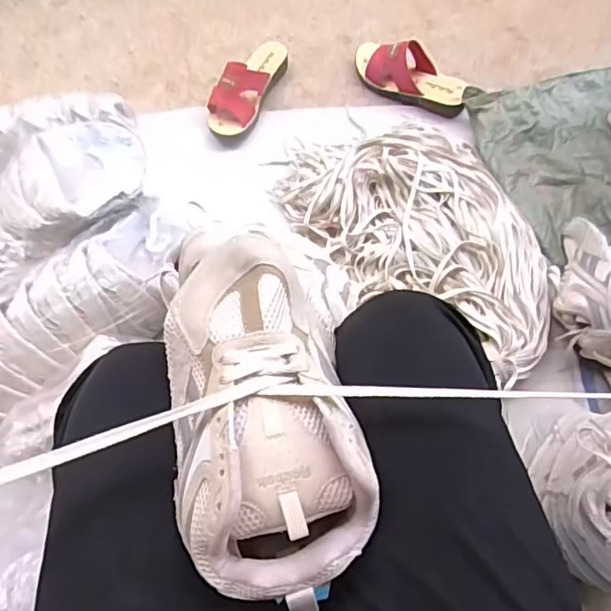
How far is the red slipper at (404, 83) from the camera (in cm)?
100.5
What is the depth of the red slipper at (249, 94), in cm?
100.8
